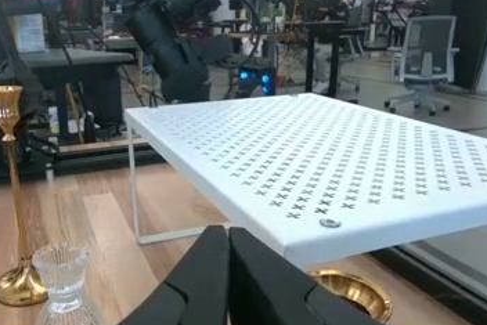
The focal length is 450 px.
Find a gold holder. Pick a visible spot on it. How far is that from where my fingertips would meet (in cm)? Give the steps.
Where the fingertips would meet: at (229, 245), depth ~ 10.9 cm
Gold holder: at (347, 285), depth ~ 41.0 cm
Forward = object depth - fingertip depth = 41.0 - 10.9 = 30.1 cm
Right of the fingertips ~ 13.8 cm
Down from the fingertips ~ 8.8 cm
Total distance = sqrt(forward**2 + right**2 + down**2) = sqrt(30.1**2 + 13.8**2 + 8.8**2) = 34.3 cm
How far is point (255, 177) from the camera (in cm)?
26.5
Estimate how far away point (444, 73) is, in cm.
455.2
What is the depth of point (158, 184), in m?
0.684
